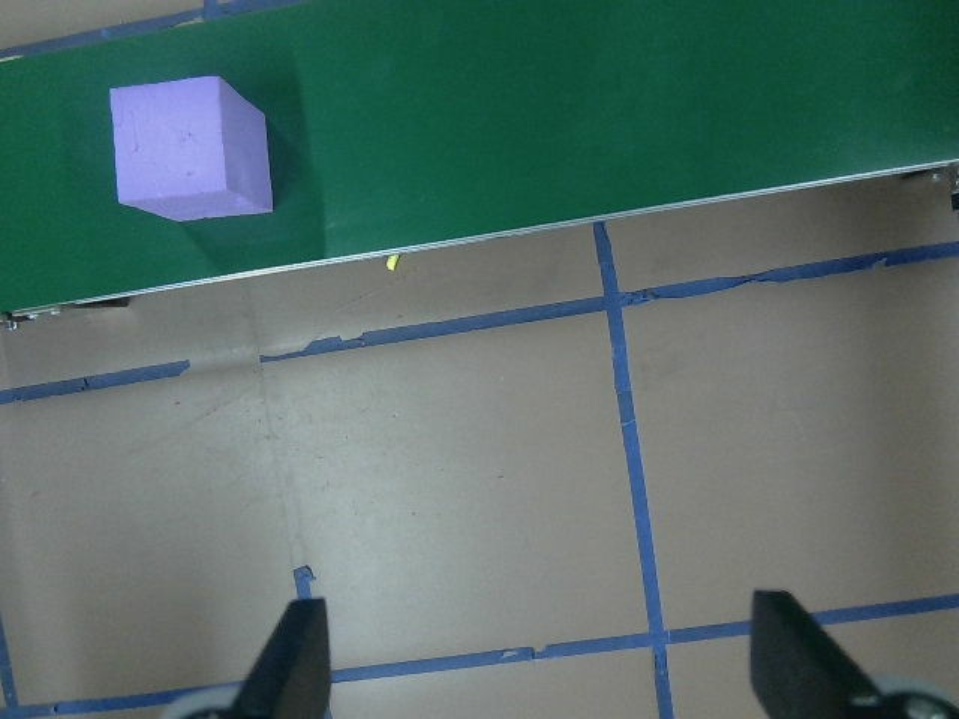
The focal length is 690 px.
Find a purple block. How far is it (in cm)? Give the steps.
Location: (191, 156)
Opposite edges: (115, 156), (266, 142)
Apparent size = sqrt((266 - 115)^2 + (156 - 142)^2) = 152 px
Actual size: about 7.9 cm
Depth = focal length * actual size / apparent size = 690 * 7.9 / 152 = 35.9 cm
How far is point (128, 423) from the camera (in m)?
0.500
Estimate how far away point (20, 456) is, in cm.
50.5
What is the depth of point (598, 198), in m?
0.399
